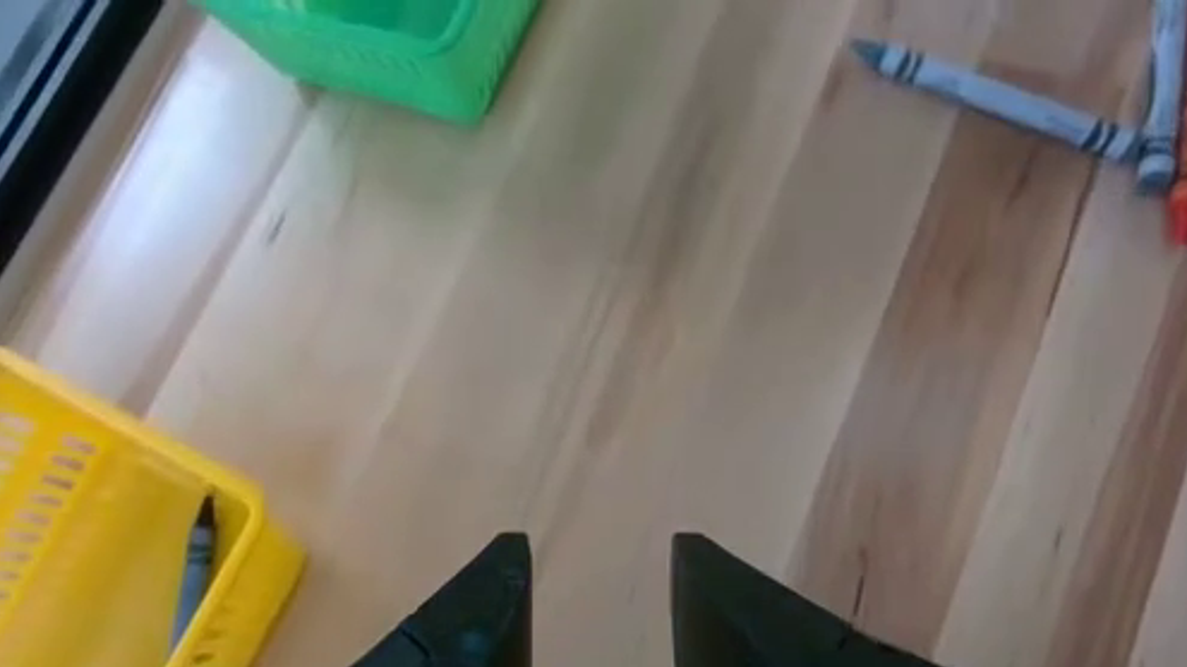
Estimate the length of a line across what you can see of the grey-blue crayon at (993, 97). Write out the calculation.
Real size ≈ 9.2 cm
Opposite edges: (852, 45), (1137, 151)
Apparent size = √((1137 − 852)² + (151 − 45)²) = 304 px
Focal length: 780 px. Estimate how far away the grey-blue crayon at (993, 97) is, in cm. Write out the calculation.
Distance from the camera = focal length × real size ÷ apparent size = 780 × 9.2 ÷ 304 = 23.6 cm
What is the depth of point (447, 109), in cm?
27.4
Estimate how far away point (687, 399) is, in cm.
24.3
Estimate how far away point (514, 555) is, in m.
0.096
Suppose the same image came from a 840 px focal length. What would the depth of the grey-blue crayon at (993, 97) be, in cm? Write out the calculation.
Distance from the camera = focal length × real size ÷ apparent size = 840 × 9.2 ÷ 304 = 25.4 cm
